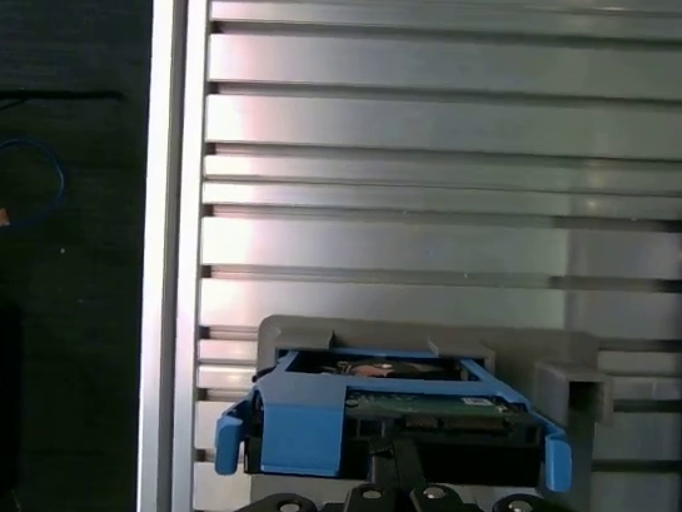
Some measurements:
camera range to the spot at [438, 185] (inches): 12.6
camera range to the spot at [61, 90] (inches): 46.4
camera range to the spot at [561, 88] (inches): 12.5
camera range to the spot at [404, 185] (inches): 12.6
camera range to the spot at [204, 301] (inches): 12.7
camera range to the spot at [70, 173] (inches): 46.0
